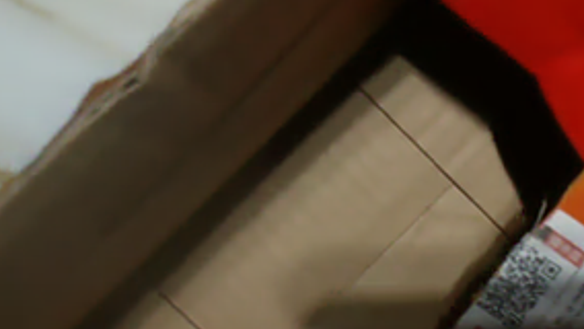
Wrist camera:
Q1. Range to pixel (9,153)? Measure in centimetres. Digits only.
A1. 33.7

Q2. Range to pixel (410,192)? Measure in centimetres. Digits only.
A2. 32.8

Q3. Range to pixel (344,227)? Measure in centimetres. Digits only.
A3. 32.9

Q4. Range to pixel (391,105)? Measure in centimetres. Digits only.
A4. 32.7

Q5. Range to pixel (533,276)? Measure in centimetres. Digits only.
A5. 17.7

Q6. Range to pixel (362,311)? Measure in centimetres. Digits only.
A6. 32.8

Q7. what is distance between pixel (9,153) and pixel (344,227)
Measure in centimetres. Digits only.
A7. 12.2

